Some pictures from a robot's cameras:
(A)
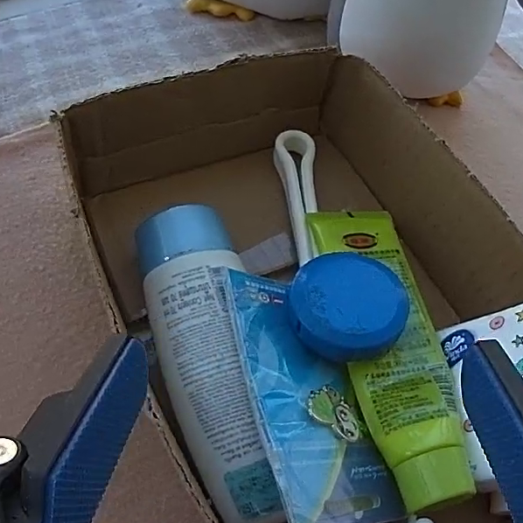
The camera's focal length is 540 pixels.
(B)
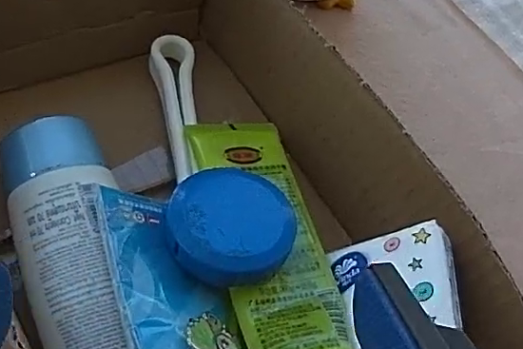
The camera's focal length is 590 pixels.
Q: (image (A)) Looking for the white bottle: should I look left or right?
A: left
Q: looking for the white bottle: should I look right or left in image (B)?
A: left
